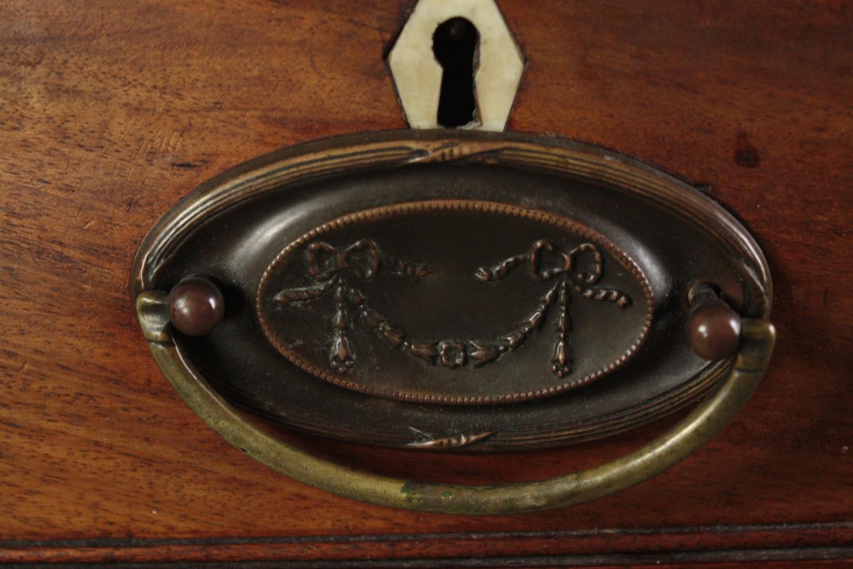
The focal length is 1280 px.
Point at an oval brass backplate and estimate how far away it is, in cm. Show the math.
Location: (454, 285)
Endpoints: (136, 280), (766, 295)
Apparent span = sqrt((766 - 136)**2 + (295 - 280)**2) = 630 px
Actual span ~ 9.6 cm
Distance from the camera = focal length * actual span / apparent span = 1280 * 9.6 / 630 = 19.5 cm
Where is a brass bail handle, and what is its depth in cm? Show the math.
Location: (469, 499)
Endpoints: (175, 388), (729, 418)
Apparent span = sqrt((729 - 175)**2 + (418 - 388)**2) = 555 px
Actual span ~ 8.6 cm
Distance from the camera = focal length * actual span / apparent span = 1280 * 8.6 / 555 = 19.8 cm
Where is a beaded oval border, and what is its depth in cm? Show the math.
Location: (456, 206)
Endpoints: (255, 299), (651, 295)
Apparent span = sqrt((651 - 255)**2 + (299 - 295)**2) = 396 px
Actual span ~ 5.9 cm
Distance from the camera = focal length * actual span / apparent span = 1280 * 5.9 / 396 = 19.1 cm
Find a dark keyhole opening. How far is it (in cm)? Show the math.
Location: (456, 71)
Endpoints: (455, 18), (456, 126)
Apparent span = sqrt((456 - 455)**2 + (126 - 18)**2) = 108 px
Actual span ~ 1.6 cm
Distance from the camera = focal length * actual span / apparent span = 1280 * 1.6 / 108 = 19.0 cm
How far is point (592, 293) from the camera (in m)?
0.195
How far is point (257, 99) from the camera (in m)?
0.185
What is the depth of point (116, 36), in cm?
18.1
